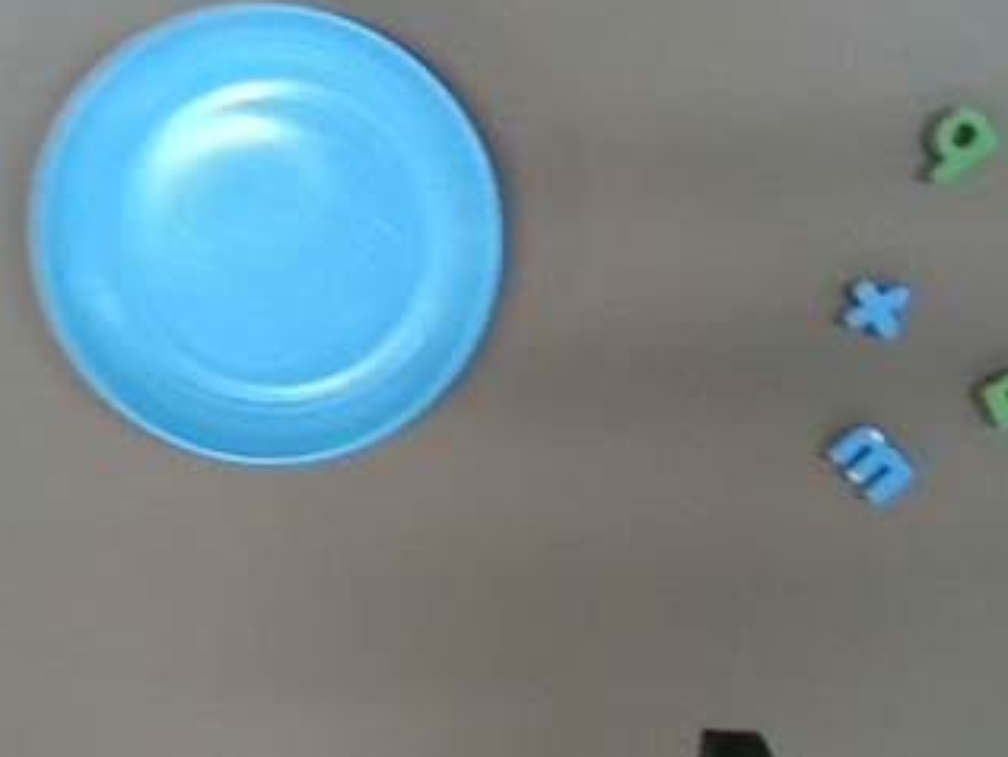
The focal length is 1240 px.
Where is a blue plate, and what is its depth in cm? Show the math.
Position in the image: (262, 224)
Endpoints: (30, 233), (500, 233)
Size in pixels = 500 − 30 = 470 px
True size ≈ 20.1 cm
Distance = focal length × true size ÷ size in pixels = 1240 × 20.1 ÷ 470 = 53.0 cm
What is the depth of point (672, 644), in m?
0.603
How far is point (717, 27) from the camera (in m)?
0.538
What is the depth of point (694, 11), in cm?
53.6
